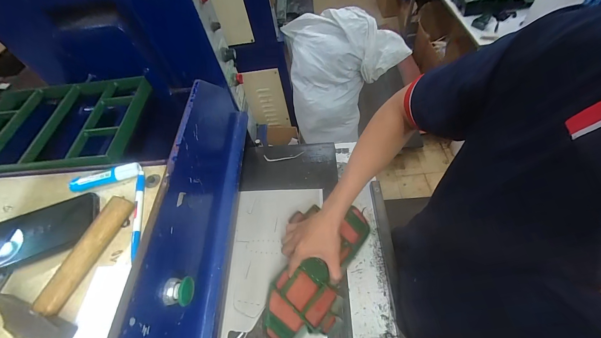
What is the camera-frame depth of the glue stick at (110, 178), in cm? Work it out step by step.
Opposite edges: (68, 188), (141, 167)
True span across the line of sight ≈ 11.5 cm
Span in the image = sqrt((141 - 68)^2 + (188 - 167)^2) = 76 px
Focal length ≈ 260 px
Distance = focal length * true span / span in the image = 260 * 11.5 / 76 = 39.3 cm
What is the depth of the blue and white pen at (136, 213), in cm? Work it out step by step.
Opposite edges: (141, 168), (133, 260)
True span across the line of sight ≈ 12.7 cm
Span in the image = sqrt((141 - 133)^2 + (260 - 168)^2) = 92 px
Distance = focal length * true span / span in the image = 260 * 12.7 / 92 = 35.9 cm
